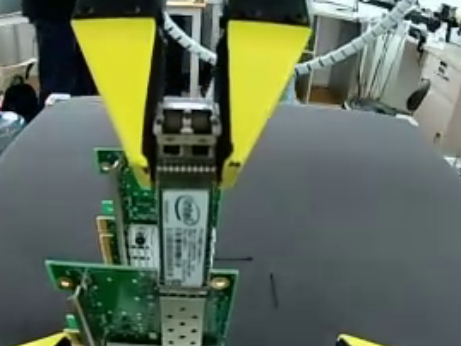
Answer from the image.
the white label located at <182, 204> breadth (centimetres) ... 1.3
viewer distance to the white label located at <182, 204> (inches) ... 3.9
